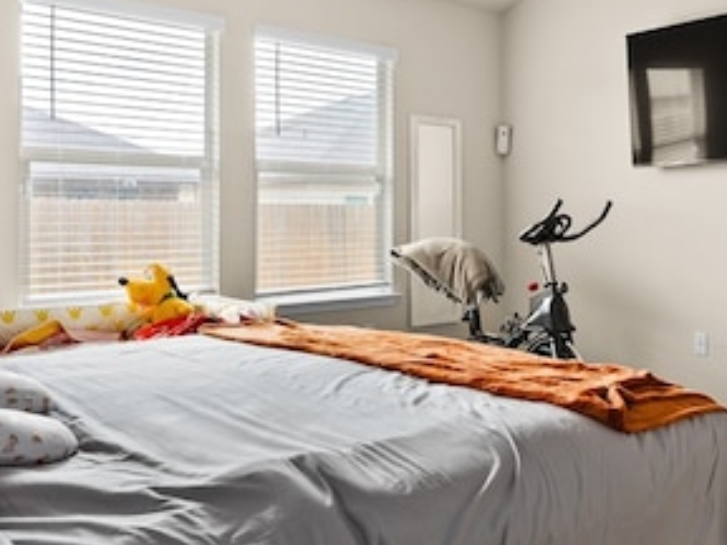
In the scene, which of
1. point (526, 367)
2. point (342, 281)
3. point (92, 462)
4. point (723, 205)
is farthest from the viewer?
point (342, 281)

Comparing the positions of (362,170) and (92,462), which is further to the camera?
(362,170)

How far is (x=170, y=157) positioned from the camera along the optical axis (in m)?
4.06

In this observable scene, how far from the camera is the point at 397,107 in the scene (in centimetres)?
477

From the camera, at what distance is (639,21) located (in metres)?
4.12

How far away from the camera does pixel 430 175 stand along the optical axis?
489 cm

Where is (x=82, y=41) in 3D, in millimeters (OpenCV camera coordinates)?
(-1304, -1113, 3828)

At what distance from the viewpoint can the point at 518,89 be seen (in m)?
5.04

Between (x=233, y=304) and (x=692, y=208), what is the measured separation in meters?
2.47

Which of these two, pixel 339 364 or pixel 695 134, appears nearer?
pixel 339 364

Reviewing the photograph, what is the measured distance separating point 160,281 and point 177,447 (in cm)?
225

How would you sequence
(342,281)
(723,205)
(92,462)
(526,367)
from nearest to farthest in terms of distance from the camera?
1. (92,462)
2. (526,367)
3. (723,205)
4. (342,281)

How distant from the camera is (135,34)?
396 cm

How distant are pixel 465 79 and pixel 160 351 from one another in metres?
3.12

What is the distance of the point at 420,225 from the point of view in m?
4.87

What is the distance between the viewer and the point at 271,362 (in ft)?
8.01

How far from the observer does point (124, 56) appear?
155 inches

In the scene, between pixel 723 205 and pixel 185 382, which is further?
pixel 723 205

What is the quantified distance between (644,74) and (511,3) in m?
1.38

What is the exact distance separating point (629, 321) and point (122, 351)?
9.43ft

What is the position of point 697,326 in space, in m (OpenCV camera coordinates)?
(1.86, 0.31, 3.95)

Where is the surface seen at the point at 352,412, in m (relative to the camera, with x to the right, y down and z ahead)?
(-0.01, 0.32, 1.82)

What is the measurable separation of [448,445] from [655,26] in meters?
3.40
